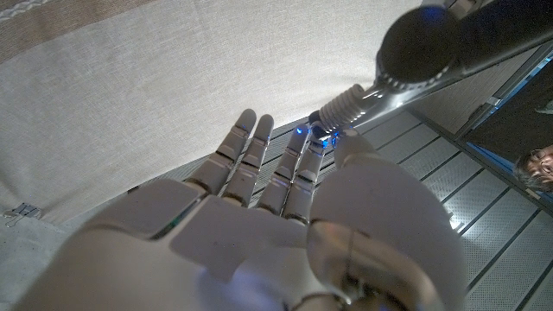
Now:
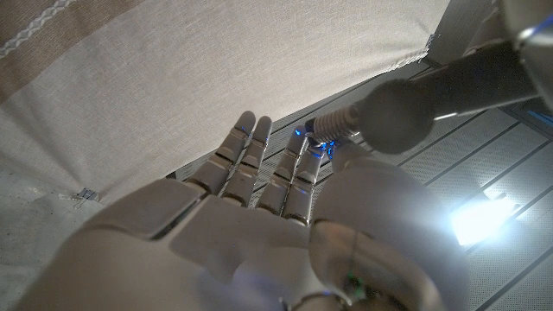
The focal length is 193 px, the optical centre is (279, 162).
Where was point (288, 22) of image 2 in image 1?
[261, 50]
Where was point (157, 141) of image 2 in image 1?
[120, 153]
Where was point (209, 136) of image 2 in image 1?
[178, 151]
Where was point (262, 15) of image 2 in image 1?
[236, 40]
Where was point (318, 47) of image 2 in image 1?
[289, 74]
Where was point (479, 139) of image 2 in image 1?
[430, 164]
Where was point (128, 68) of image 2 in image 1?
[93, 77]
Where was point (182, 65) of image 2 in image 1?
[154, 78]
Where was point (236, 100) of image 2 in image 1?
[208, 116]
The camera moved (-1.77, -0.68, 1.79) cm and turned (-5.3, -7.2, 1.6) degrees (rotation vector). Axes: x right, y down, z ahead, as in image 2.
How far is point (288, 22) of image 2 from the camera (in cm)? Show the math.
In image 1: (261, 50)
Lens distortion: small, but non-square pixels can throw off triangulation
Estimated depth ≈ 55.1 cm
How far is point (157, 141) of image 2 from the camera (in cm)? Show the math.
In image 1: (120, 153)
Lens distortion: small
Corrected for the turn = (120, 153) rotated by (5.3, 7.2, -1.6) degrees = (156, 140)
Parallax in x = 156 - 157 = -1 px, too small to triangulate
Estimated depth ≈ 65.6 cm
